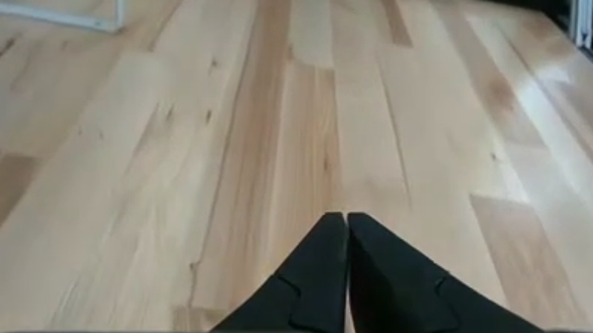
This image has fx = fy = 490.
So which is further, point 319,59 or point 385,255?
point 319,59
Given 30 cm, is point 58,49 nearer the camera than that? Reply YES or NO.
NO
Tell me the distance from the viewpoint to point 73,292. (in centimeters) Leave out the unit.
24.1
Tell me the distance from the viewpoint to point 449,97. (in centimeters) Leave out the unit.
45.9
